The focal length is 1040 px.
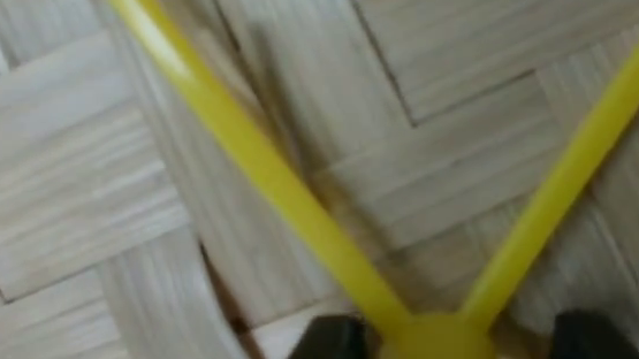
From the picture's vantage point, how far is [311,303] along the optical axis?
133 millimetres

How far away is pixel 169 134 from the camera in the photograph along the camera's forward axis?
0.432 feet

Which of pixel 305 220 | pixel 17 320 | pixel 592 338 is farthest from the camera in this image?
pixel 17 320

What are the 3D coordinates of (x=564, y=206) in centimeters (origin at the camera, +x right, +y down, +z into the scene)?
(2.9, 0.3, 12.3)

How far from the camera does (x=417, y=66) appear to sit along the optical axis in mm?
123

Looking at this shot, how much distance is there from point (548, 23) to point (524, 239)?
0.086 feet

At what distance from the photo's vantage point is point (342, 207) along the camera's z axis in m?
0.129

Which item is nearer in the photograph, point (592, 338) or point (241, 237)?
point (592, 338)

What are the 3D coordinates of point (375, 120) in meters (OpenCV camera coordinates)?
(0.007, -0.007, 0.125)

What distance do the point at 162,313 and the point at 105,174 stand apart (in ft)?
0.064

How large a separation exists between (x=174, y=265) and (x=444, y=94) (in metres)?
0.041

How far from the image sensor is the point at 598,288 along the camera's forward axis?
12.7 cm

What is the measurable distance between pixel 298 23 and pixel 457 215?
0.030m

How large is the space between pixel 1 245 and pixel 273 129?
42 mm

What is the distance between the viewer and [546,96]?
0.398 ft

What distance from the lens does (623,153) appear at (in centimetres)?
12.2

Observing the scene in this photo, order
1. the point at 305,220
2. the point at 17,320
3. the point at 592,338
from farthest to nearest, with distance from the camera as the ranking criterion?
the point at 17,320, the point at 305,220, the point at 592,338

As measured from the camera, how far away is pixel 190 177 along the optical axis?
13.3cm

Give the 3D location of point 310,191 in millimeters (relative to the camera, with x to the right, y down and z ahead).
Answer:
(-1, 1, 129)

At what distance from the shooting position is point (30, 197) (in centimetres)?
14.0

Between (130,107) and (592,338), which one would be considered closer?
(592,338)

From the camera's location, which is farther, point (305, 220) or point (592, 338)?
point (305, 220)
